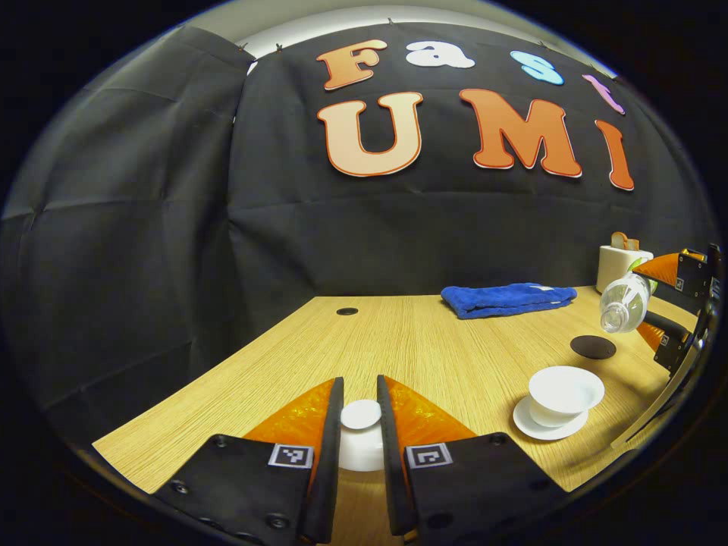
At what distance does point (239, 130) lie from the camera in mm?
601

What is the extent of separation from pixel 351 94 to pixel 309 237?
1.881 feet

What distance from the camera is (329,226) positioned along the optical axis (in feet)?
2.318

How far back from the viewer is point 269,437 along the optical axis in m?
0.073

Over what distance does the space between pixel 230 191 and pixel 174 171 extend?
8.91 inches

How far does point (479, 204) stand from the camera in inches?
23.93

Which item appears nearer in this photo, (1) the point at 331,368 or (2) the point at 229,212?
(1) the point at 331,368

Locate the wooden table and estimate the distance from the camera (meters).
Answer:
(402, 341), 0.437 meters

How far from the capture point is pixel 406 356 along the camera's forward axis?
0.377 m

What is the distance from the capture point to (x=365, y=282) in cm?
74.0

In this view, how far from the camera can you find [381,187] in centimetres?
65.2

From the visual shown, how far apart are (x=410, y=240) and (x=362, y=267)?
0.563 ft

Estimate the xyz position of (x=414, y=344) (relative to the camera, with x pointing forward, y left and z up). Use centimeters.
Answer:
(42.2, -9.3, -14.9)

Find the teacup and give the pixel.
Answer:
(564, 394)

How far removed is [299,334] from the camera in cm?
48.5

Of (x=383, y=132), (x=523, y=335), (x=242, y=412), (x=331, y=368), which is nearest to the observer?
(x=242, y=412)

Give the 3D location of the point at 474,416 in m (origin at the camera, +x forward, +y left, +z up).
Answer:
(0.208, -0.126, -0.182)

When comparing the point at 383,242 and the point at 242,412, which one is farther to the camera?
the point at 383,242

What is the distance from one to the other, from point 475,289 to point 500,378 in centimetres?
39.2

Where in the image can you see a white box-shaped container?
(617, 265)

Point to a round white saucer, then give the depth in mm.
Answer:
(530, 424), 151 mm
